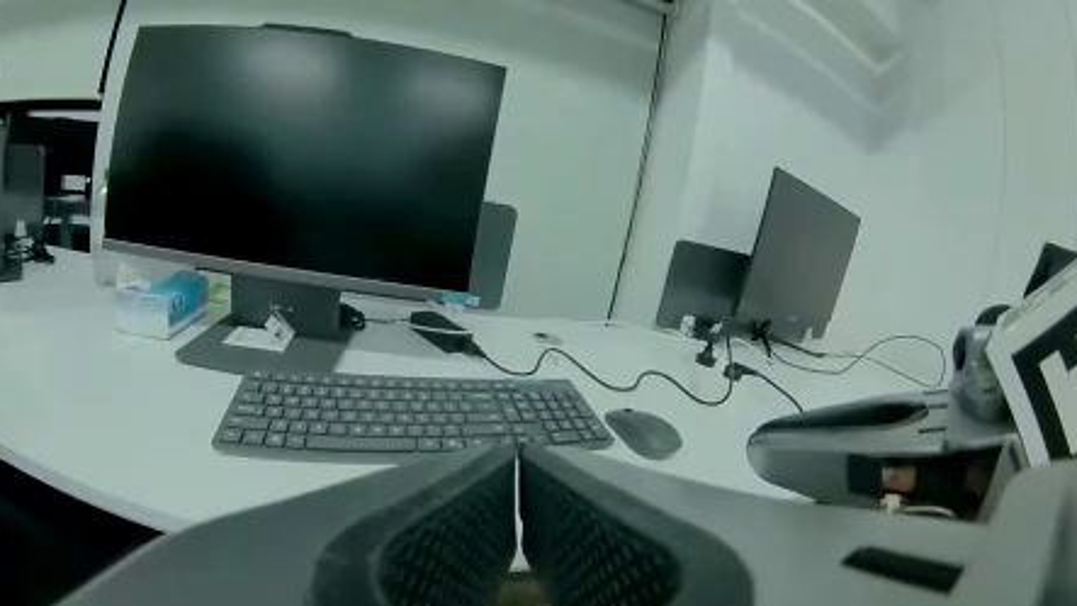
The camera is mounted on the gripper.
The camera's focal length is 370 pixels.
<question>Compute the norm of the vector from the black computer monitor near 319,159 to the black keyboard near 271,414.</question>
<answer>My estimate is 11.8 inches.</answer>
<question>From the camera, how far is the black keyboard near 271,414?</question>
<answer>Maybe 12.3 inches.</answer>
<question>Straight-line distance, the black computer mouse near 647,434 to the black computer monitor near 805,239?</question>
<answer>That's roughly 30.7 inches.</answer>
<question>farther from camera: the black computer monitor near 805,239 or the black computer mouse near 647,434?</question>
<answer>The black computer monitor is further.</answer>
